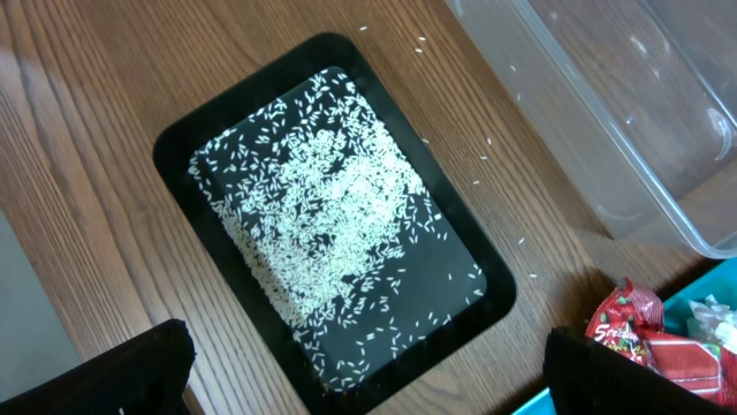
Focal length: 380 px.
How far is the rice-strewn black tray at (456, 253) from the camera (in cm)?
30.8
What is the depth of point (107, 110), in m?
0.336
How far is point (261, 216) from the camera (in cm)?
32.6
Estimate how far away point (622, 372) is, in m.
0.069
